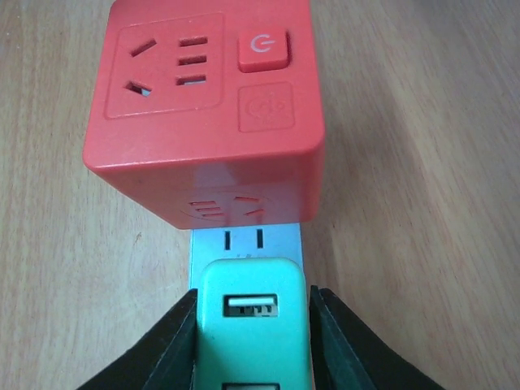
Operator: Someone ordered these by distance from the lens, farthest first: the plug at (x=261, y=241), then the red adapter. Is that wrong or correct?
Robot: correct
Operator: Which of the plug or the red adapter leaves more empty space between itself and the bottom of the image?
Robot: the red adapter
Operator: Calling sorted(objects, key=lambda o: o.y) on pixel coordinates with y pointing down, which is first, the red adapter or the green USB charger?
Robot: the red adapter
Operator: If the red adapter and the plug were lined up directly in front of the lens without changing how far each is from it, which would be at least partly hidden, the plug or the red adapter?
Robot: the plug
